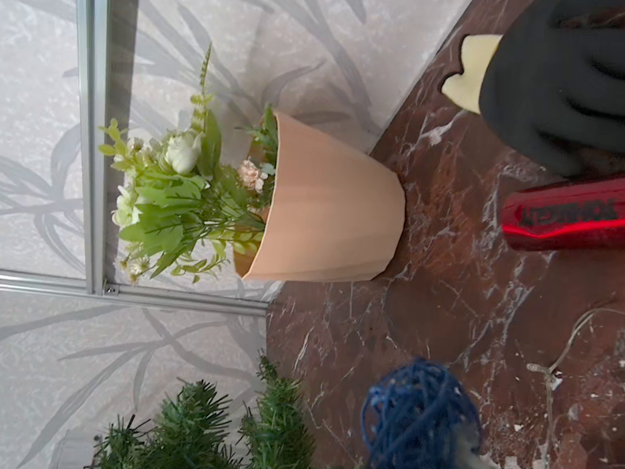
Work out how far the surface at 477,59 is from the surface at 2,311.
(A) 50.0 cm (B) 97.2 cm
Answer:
B
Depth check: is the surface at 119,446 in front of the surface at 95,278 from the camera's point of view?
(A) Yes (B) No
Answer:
A
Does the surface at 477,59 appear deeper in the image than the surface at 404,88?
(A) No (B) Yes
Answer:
A
